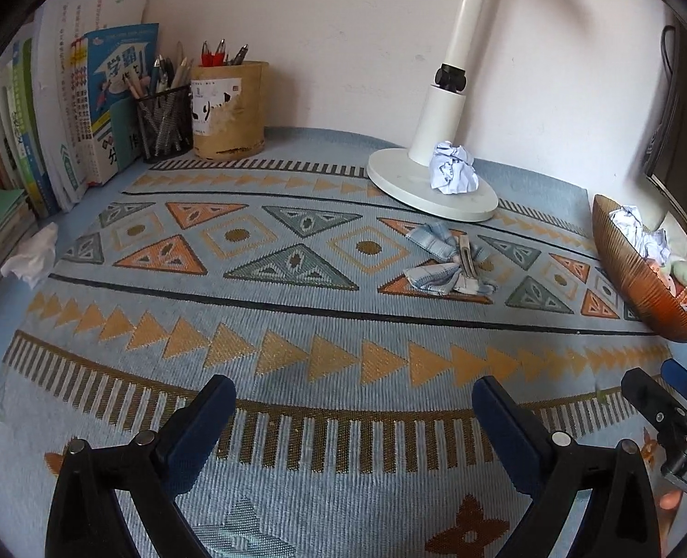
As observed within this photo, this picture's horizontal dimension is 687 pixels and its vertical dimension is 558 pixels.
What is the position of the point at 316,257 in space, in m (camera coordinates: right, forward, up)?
(-0.019, 0.196, 0.015)

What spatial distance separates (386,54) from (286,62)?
0.13 m

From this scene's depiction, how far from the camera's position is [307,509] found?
87 mm

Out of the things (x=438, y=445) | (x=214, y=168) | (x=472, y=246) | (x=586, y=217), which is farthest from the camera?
(x=586, y=217)

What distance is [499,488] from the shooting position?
9.6 cm

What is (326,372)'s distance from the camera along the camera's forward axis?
13.6cm

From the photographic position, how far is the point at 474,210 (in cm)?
25.3

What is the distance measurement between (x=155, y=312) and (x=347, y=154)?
289mm

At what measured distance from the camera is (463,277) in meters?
0.18

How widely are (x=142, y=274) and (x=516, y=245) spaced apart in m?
0.33

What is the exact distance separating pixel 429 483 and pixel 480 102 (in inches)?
17.05

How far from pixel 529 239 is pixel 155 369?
0.35m

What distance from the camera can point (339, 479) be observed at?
9.9 centimetres

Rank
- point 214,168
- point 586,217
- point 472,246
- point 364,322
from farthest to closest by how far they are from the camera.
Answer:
point 586,217
point 214,168
point 472,246
point 364,322

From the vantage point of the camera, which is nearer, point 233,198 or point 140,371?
point 140,371

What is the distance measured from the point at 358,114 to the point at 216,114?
0.19 metres

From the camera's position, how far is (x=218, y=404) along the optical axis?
87 mm

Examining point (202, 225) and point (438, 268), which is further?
point (202, 225)

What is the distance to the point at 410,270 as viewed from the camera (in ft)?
0.62

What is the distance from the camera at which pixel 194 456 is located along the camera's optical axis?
65 mm

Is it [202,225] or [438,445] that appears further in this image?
[202,225]

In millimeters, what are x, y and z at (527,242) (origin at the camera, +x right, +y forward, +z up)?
(200, 264, 43)

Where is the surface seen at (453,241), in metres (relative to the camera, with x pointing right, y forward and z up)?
(0.086, 0.211, 0.030)
